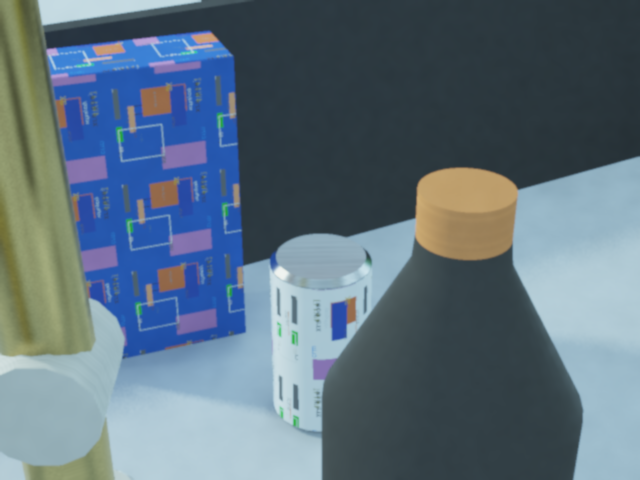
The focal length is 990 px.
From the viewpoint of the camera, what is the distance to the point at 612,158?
1.202 metres

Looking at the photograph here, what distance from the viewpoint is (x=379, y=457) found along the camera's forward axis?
0.308 meters

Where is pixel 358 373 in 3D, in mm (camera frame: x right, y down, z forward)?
(12, 43, 319)

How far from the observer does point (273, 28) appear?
2.945ft

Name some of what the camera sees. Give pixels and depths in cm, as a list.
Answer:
- can (314,318): 62.3 cm

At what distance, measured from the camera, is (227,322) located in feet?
2.510

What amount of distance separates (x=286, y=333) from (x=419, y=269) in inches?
13.46

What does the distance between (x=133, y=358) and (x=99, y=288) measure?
68 millimetres

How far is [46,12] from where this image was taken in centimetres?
453.2

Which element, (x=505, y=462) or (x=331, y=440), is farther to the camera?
(x=331, y=440)

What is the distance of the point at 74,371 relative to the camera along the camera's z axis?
0.480m

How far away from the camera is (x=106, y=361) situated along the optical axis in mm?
510

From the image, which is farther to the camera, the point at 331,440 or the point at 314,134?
the point at 314,134

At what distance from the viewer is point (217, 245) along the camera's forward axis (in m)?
0.730

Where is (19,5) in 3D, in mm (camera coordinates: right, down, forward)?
(-123, -96, 409)

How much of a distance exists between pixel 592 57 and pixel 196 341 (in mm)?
600

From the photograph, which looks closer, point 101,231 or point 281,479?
point 281,479

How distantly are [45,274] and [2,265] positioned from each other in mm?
20
